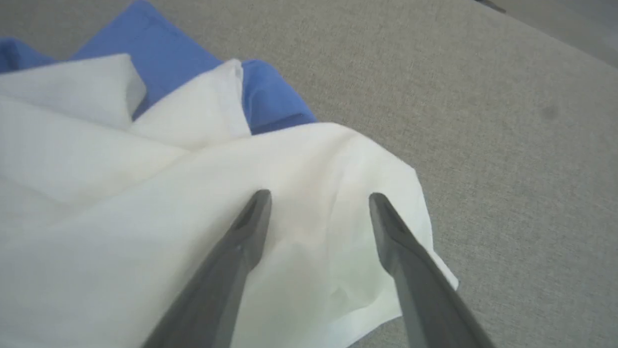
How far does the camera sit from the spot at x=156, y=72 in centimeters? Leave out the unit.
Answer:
16.6
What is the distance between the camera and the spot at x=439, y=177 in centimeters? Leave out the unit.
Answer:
16.8
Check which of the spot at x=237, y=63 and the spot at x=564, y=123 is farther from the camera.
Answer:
spot at x=564, y=123
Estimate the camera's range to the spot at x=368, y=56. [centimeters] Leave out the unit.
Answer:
18.6
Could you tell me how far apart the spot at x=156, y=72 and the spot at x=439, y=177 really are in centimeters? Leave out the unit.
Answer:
20.6
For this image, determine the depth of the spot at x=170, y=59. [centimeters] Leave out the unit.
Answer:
16.8
